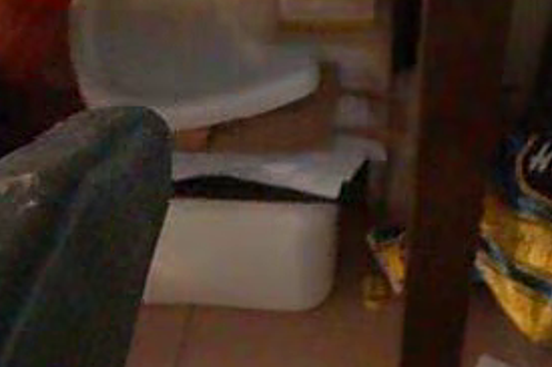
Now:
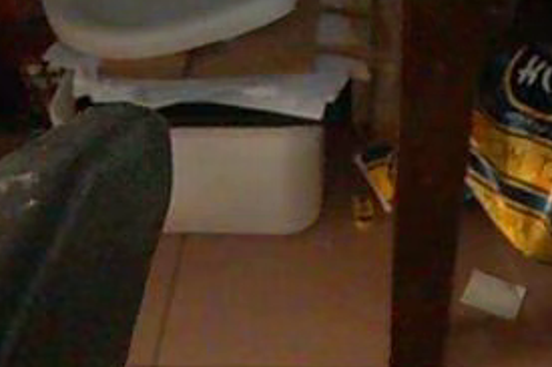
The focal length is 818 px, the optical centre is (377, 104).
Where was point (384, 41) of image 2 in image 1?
[401, 124]
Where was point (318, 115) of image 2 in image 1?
[333, 193]
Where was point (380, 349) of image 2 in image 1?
out of view
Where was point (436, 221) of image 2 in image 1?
[445, 301]
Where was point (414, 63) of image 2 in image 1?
[430, 145]
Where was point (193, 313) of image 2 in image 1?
out of view
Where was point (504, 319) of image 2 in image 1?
out of view
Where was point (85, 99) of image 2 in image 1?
hidden
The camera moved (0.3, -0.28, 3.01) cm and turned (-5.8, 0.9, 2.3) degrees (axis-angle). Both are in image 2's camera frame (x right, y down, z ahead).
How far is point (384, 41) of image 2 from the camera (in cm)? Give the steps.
Same point in image 1: (401, 124)
Lens distortion: small
Corrected for the turn = (401, 124) rotated by (5.8, -0.9, -2.3) degrees = (387, 40)
Shift in x = 387 - 384 = 3 px, too small to triangulate
Depth ≈ 96.2 cm
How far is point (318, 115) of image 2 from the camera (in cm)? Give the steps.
Same point in image 1: (333, 193)
Lens distortion: small
Corrected for the turn = (333, 193) rotated by (5.8, -0.9, -2.3) degrees = (322, 112)
Shift in x = 322 - 318 = 4 px, too small to triangulate
Depth ≈ 89.0 cm
